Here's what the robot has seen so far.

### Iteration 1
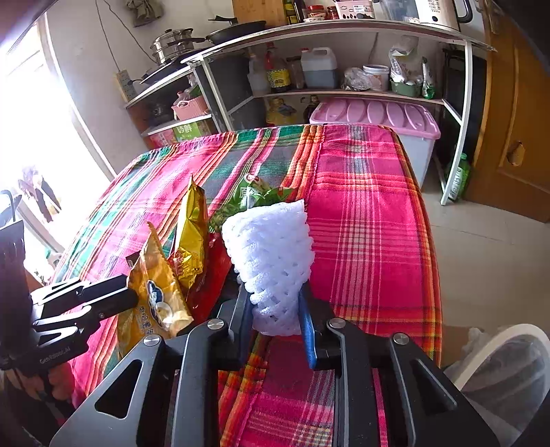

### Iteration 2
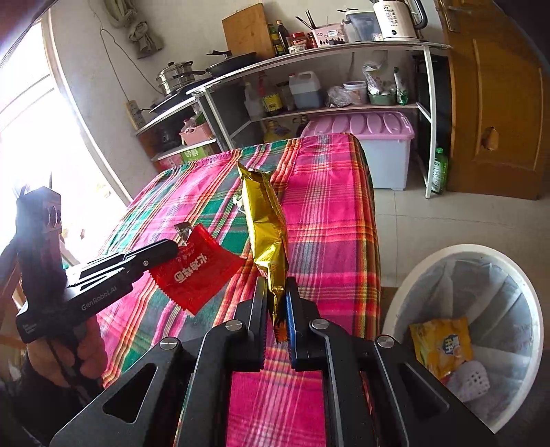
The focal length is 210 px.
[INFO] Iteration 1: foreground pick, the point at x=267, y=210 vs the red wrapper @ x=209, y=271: The point at x=267, y=210
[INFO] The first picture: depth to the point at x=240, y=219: 11.2 centimeters
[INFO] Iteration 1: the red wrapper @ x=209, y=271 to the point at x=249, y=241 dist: 7.5 centimeters
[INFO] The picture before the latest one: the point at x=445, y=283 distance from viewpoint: 53.1 centimeters
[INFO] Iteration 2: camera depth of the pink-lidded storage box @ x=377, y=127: 78.9 centimeters
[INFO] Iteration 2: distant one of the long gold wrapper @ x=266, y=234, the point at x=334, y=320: The point at x=334, y=320
